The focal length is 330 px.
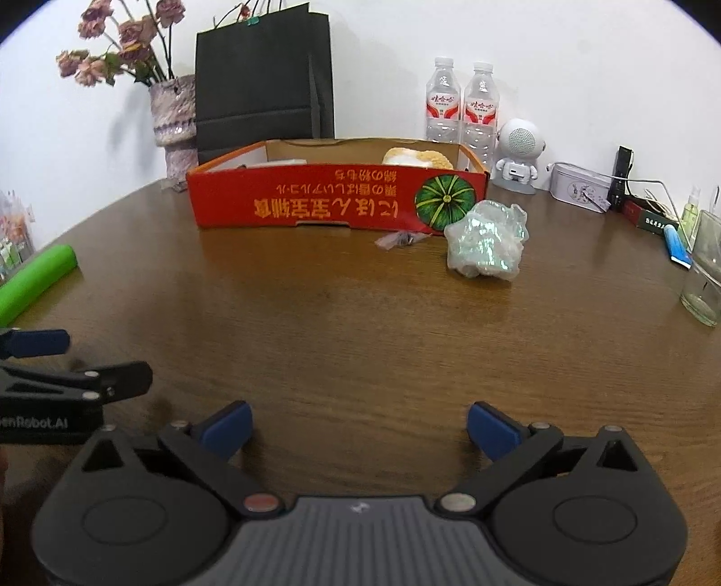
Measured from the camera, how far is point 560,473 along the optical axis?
76 mm

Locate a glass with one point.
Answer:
(705, 275)

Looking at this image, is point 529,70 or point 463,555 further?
point 529,70

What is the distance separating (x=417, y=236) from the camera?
33.1 centimetres

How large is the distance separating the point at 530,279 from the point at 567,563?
0.898ft

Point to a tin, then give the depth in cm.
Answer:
(578, 187), 46.6 cm

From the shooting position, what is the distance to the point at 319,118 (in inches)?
21.14

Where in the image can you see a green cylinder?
(35, 280)

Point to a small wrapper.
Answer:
(399,238)

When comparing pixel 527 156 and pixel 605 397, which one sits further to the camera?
pixel 527 156

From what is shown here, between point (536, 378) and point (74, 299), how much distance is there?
0.417 meters

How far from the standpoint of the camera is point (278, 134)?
509 mm

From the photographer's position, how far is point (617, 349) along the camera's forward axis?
0.637ft

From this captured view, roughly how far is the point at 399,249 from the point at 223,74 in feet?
1.658

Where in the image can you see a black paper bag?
(264, 81)

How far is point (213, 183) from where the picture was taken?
0.330 metres

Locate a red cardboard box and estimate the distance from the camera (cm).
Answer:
(315, 205), 33.6 cm

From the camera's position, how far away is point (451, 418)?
159 mm

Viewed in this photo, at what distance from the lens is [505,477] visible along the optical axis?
63 millimetres

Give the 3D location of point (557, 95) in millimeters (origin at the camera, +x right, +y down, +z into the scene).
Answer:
(375, -431, 446)

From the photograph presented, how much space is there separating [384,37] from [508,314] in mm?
592

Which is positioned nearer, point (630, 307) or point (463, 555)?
point (463, 555)

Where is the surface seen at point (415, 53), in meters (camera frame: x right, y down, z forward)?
(0.106, -0.506, 0.477)
